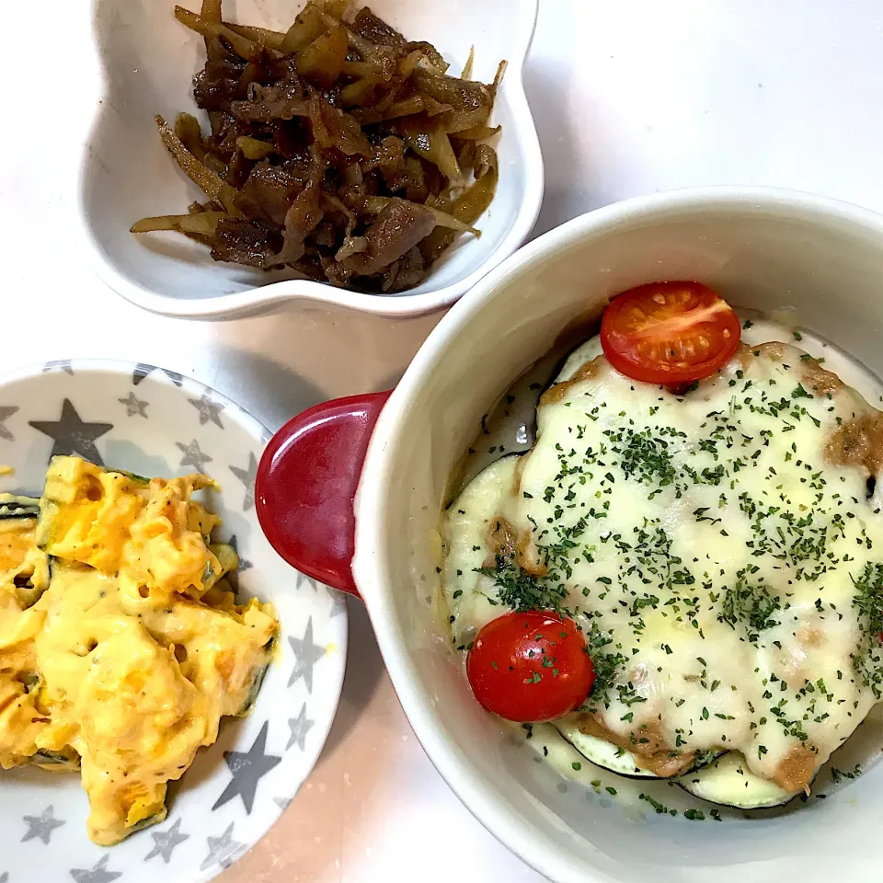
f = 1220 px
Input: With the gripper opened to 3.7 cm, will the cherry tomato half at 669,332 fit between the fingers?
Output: yes
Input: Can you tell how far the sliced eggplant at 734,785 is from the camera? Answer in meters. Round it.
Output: Close to 0.27 m.
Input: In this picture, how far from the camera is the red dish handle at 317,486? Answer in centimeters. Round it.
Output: The camera is 25 cm from the red dish handle at 317,486.
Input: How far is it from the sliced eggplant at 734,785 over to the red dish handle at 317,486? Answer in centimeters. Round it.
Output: About 11 cm.
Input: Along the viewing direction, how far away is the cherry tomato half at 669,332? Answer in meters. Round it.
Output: The cherry tomato half at 669,332 sits about 0.26 m away.
